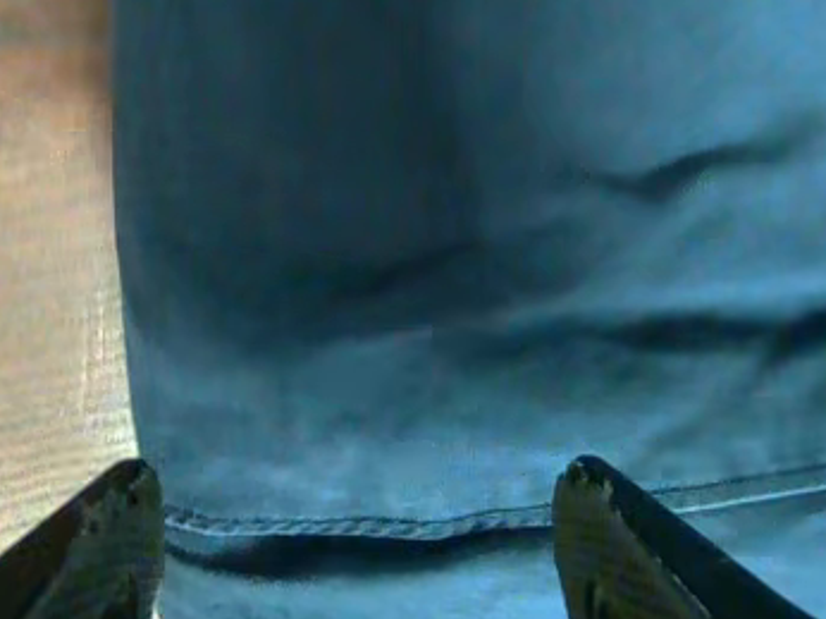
[request] Exercise: find the lateral displacement from the fingertips to the shorts at 595,151. Give it in centimeters. No need to be exact.
[reply] 5 cm to the right
[request] How much more must the gripper move forward for its fingers to be level with the shorts at 595,151 in centimeters? No need to be exact.
[reply] 9 cm
